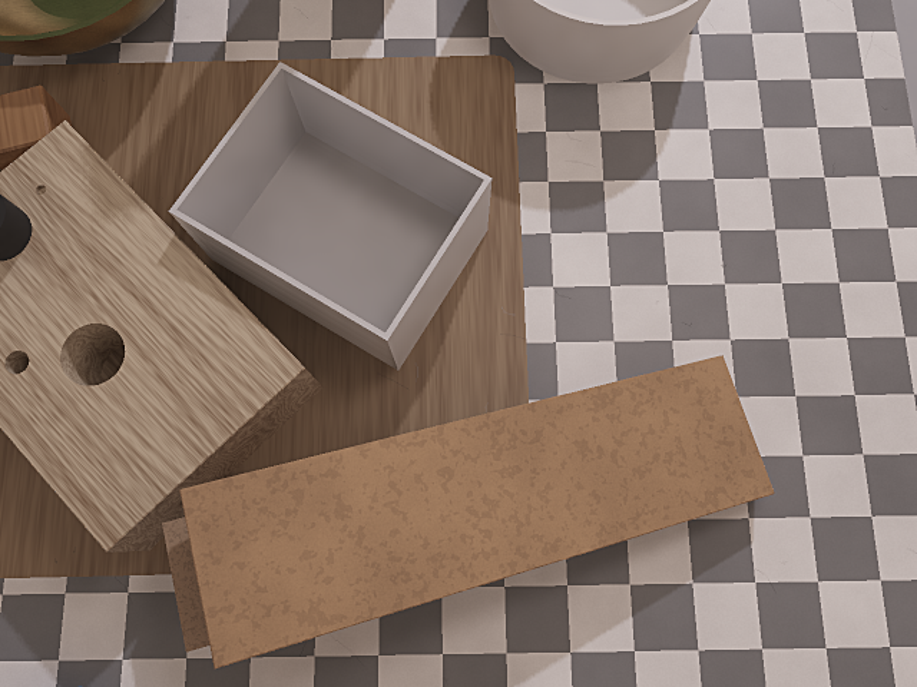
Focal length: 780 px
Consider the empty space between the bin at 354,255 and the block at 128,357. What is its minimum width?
Approximately 0.005 metres
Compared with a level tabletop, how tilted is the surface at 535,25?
Approximately 87°
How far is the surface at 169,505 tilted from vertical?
Approximately 0°
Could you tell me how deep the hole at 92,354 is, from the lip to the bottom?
Approximately 0.041 metres
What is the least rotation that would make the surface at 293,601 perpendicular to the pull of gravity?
Approximately 13°
